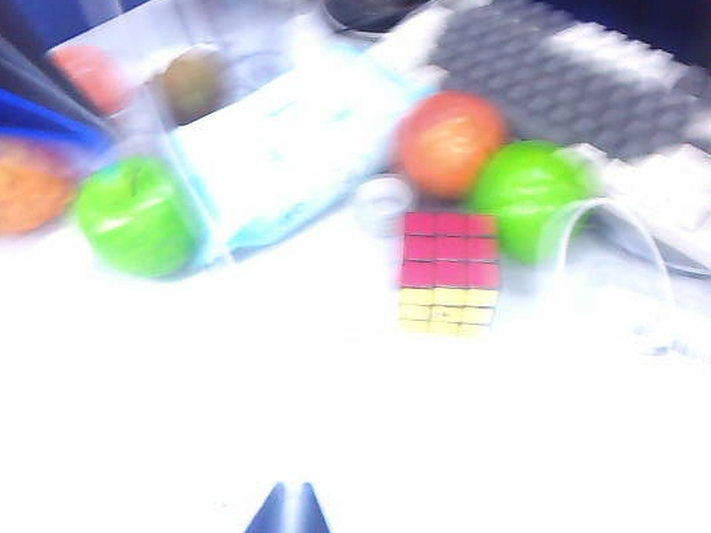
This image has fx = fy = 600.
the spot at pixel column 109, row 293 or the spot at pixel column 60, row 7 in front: spot at pixel column 109, row 293
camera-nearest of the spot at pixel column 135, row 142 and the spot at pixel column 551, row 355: spot at pixel column 551, row 355
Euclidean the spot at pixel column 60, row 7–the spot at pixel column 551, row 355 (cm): 56
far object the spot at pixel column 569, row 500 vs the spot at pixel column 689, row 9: spot at pixel column 689, row 9
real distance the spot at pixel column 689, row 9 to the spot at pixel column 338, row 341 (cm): 36
